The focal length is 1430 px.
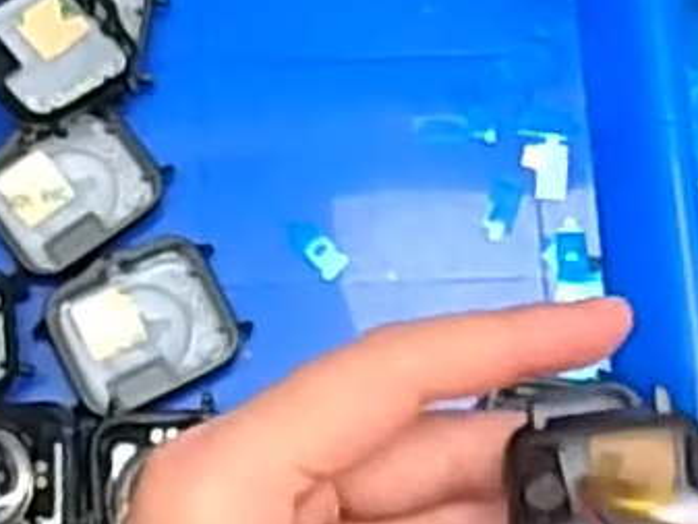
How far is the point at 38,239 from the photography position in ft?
1.196

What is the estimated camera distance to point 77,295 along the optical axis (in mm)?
360

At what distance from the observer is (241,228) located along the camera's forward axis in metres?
0.373

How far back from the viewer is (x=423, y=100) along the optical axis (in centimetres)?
38.6

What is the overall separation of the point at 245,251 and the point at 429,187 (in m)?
0.052

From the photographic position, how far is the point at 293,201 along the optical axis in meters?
0.377

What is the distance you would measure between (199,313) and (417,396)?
0.387 feet

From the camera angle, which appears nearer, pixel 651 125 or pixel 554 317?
pixel 554 317

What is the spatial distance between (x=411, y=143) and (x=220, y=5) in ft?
0.211

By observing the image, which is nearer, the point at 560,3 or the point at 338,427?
the point at 338,427

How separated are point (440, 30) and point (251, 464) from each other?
176mm

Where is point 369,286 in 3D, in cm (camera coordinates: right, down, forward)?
(0.5, 0.6, 37.1)

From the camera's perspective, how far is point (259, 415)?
9.93 inches

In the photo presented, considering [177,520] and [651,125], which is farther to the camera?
[651,125]

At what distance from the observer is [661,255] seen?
35.9cm

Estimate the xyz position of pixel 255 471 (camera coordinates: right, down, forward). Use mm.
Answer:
(-16, 36, 250)

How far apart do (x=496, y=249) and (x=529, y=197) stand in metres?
0.017

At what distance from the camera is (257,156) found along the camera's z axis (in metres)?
0.380

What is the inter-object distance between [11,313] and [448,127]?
12.5cm

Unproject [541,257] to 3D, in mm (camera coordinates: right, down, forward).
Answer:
(50, -1, 375)

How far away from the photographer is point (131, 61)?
14.44 inches
